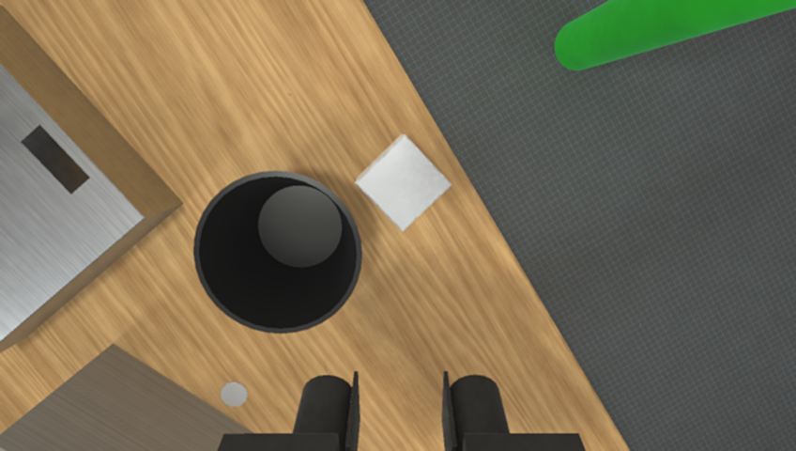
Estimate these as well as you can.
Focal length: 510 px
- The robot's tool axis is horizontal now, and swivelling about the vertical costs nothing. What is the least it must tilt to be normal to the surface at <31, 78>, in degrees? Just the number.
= 0
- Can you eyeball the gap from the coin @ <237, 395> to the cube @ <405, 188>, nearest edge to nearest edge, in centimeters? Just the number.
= 17.0
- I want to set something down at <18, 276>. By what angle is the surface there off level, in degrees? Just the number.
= 0
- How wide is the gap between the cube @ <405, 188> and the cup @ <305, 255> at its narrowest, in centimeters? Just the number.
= 1.4
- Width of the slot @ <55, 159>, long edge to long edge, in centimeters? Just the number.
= 1.5
